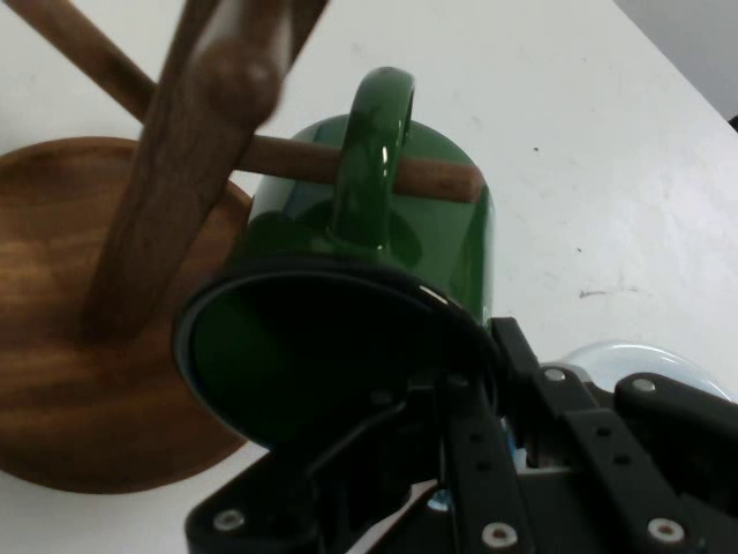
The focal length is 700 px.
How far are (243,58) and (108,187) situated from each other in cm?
18.6

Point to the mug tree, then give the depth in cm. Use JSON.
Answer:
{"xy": [151, 231], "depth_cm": 19.3}

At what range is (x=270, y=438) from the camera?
21.0cm

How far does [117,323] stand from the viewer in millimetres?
256

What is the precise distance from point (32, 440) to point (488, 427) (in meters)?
0.188

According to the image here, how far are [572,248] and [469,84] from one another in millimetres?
122

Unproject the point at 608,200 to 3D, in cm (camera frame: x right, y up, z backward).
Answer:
(16.0, 5.1, -46.9)

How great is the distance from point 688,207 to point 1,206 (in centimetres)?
44.7

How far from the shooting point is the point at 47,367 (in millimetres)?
257

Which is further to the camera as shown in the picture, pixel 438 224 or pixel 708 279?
pixel 708 279

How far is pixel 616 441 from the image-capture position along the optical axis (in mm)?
115

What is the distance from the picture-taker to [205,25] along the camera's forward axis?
0.140 m

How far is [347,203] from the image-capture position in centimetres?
15.2

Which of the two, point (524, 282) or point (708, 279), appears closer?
point (524, 282)

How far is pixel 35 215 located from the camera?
0.275 m

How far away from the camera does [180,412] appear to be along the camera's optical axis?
27.2 centimetres

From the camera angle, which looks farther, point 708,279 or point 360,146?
point 708,279

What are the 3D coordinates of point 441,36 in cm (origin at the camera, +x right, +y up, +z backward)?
(4.6, 15.4, -45.0)
